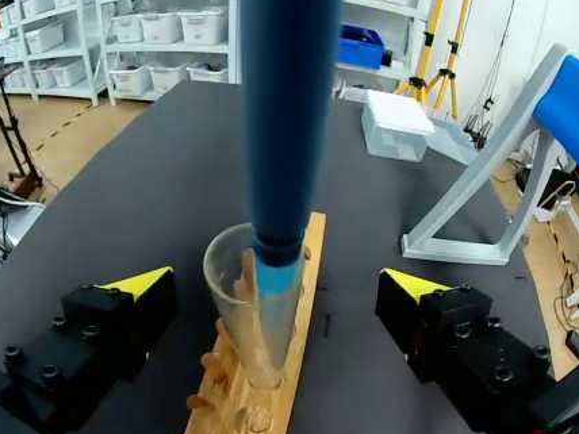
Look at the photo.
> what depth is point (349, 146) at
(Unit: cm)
46
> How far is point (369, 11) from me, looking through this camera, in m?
1.65
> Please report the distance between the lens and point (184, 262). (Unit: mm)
286
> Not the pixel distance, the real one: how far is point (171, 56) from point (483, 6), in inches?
101
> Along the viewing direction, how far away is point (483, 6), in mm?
1338
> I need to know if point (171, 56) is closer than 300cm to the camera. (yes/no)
Yes
